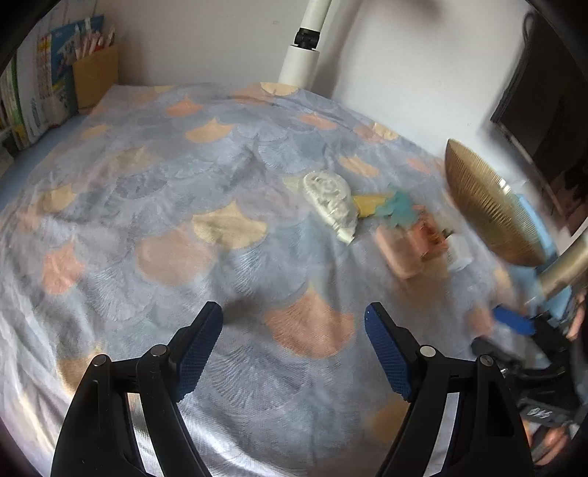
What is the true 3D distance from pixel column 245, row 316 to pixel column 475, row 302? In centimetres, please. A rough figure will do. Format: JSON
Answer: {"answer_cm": 23}
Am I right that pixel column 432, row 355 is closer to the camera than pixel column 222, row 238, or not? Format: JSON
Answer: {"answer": true}
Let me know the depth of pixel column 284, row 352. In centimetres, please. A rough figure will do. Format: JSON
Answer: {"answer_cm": 12}
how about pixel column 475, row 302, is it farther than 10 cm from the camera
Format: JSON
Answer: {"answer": true}
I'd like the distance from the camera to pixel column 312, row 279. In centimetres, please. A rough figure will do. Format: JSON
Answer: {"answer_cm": 15}
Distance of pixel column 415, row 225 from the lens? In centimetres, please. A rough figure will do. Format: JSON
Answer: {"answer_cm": 19}
